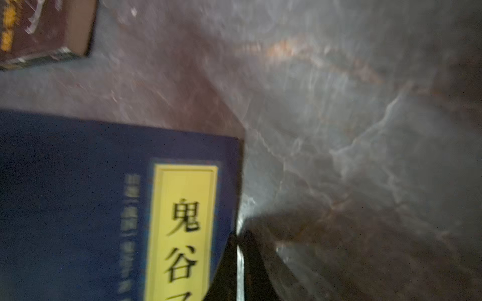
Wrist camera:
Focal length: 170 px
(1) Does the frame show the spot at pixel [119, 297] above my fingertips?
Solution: no
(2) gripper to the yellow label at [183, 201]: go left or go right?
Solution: left
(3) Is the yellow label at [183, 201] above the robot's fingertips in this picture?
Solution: yes
